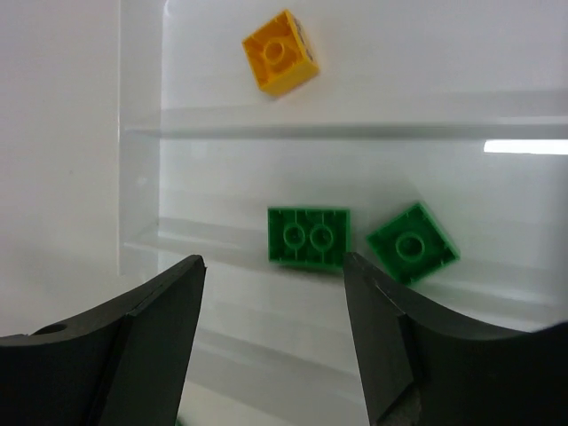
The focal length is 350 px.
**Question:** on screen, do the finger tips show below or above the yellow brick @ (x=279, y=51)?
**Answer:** In the shot, the finger tips are below the yellow brick @ (x=279, y=51).

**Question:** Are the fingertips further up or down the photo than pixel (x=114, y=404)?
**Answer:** In the photo, the fingertips appear further up.

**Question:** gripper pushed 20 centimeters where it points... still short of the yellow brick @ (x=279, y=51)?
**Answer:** No.

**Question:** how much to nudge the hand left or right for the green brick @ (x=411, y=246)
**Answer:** With respect to the gripper tips, the lateral displacement of the green brick @ (x=411, y=246) is 6.4 centimeters to the right.

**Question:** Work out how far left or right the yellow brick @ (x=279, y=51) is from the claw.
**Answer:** Measured left/right from the fingertips, the yellow brick @ (x=279, y=51) sits 0.2 centimeters to the right.

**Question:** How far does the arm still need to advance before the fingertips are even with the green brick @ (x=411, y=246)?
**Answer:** In the pointing direction, the distance still to close between the jaws and the green brick @ (x=411, y=246) is 1.4 centimeters.

